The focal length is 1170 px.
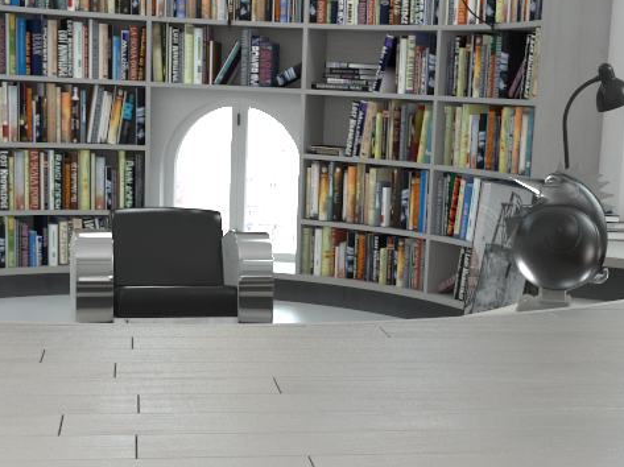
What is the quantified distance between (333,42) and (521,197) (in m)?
2.00

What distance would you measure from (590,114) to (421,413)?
383 centimetres

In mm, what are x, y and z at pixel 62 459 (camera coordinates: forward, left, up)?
(1830, 388, -353)

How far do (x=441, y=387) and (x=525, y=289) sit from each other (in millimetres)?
3256

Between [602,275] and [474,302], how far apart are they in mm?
1929

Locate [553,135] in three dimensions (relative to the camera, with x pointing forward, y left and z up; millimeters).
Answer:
(5669, -1175, 478)

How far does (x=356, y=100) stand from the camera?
273 inches

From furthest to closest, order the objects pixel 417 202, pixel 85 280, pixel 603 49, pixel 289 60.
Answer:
pixel 289 60 > pixel 417 202 > pixel 603 49 > pixel 85 280

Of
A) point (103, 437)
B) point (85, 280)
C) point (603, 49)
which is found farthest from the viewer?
point (603, 49)

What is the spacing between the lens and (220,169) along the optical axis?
3135 centimetres

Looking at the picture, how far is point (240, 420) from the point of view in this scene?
6.82ft

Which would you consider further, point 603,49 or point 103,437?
point 603,49

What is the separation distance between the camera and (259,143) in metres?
31.7

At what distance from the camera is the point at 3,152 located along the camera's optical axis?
6.86m

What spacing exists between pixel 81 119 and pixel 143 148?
0.39 meters

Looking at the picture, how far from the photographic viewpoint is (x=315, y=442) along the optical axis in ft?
6.42

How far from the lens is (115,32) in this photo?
24.0ft

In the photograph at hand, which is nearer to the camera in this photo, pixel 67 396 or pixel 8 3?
pixel 67 396

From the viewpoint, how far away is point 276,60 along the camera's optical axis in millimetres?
7191

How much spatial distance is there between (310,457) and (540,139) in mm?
4024

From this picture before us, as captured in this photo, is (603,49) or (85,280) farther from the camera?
(603,49)

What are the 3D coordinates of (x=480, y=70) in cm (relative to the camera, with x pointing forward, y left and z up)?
(625, -90, 87)

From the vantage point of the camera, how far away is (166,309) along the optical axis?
4918mm
